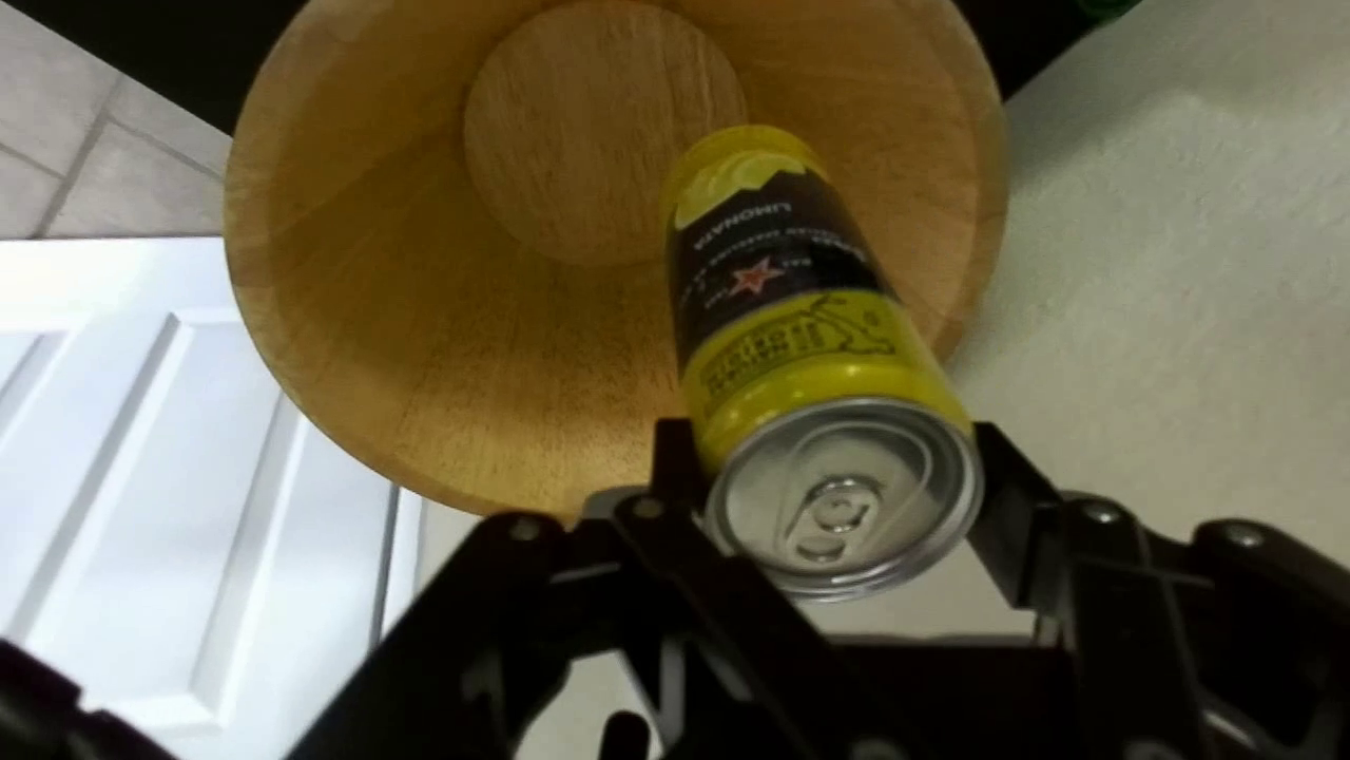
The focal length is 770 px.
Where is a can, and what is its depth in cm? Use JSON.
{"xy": [790, 285], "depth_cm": 15.6}
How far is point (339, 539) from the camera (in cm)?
87.0
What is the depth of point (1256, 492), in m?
0.314
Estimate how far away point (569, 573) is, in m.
0.114
